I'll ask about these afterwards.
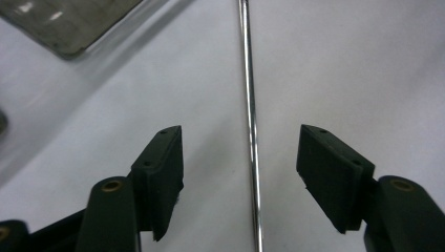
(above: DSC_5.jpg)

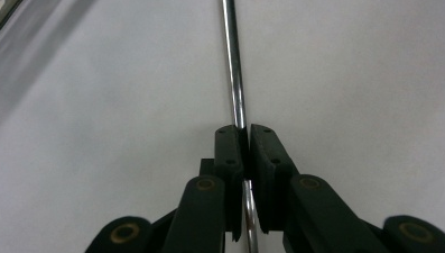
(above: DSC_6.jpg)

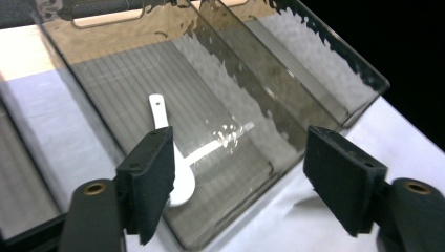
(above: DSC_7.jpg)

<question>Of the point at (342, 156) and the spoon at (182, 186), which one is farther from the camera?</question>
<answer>the spoon at (182, 186)</answer>
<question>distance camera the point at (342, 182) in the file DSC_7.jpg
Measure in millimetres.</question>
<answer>approx. 77 millimetres</answer>
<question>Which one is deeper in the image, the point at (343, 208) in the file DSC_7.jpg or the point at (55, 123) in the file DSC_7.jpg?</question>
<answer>the point at (55, 123) in the file DSC_7.jpg</answer>
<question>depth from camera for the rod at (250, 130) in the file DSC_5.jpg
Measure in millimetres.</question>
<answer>approx. 149 millimetres</answer>
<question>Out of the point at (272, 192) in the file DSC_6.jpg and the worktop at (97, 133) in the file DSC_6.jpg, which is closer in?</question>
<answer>the point at (272, 192) in the file DSC_6.jpg</answer>
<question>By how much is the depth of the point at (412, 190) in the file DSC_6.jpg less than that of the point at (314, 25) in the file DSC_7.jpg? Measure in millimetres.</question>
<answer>254 millimetres</answer>
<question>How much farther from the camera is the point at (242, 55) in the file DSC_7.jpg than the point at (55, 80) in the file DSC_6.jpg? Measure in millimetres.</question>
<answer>192 millimetres</answer>
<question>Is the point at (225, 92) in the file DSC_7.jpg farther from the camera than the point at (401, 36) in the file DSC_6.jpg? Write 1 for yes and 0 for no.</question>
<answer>1</answer>
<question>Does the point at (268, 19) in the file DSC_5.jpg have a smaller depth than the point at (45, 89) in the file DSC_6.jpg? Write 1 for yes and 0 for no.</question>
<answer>0</answer>
